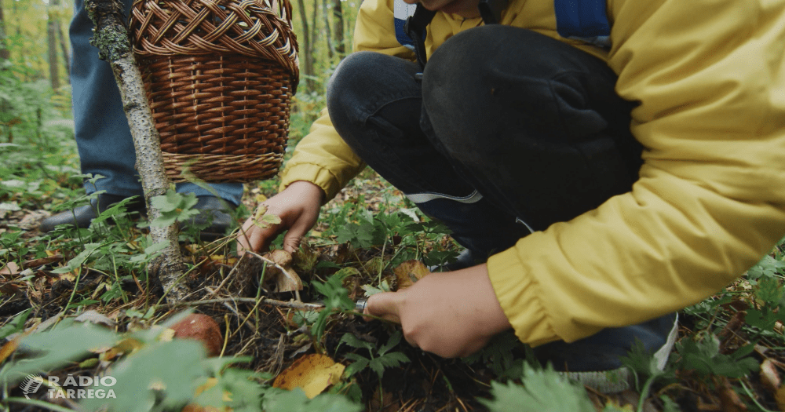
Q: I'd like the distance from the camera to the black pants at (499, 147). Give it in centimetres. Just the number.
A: 45.3
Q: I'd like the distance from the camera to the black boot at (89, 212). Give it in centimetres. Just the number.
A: 87.9
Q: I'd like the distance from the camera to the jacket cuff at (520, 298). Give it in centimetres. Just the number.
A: 39.5
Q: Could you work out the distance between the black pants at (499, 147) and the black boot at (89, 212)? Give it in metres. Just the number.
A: 0.817
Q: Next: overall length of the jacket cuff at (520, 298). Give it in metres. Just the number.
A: 0.088
